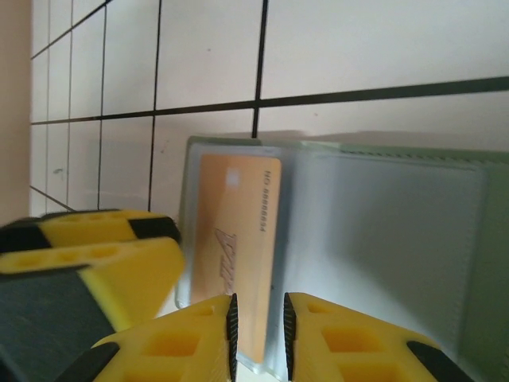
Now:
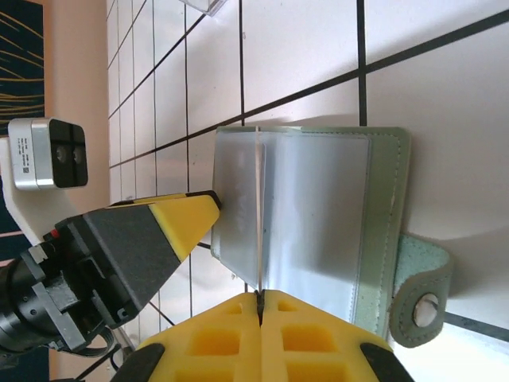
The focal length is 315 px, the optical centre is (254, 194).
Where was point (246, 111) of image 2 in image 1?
[264, 97]
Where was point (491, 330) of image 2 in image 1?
out of view
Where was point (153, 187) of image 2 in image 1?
[94, 164]
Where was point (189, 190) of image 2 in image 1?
[152, 186]
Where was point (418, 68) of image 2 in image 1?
out of view
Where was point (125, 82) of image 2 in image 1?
[58, 13]
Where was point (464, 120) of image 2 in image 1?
out of view
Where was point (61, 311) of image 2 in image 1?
out of view
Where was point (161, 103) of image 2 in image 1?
[115, 55]
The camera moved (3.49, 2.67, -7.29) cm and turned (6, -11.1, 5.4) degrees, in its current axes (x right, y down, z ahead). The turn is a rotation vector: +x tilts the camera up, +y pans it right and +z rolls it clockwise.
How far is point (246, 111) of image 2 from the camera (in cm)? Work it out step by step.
Match in image 1: (264, 97)
Lens distortion: small
Corrected for the turn = (264, 97) rotated by (-6, 11.1, -5.4) degrees = (317, 127)
Disparity in x = 317 − 246 = 71 px
Pixels from centre = 317 − 254 = 63 px
Depth = (focal length × move right − pixels from centre × move ahead) / disparity = (315 × 3.49 − 63 × (-7.29)) / 71 = (1099.35 − (-459.27)) / 71 = 1558.62 / 71 = 22.0 cm
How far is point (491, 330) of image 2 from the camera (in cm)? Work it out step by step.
Match in image 1: out of view, so can't triangulate
Depth by eye ≈ 10.1 cm
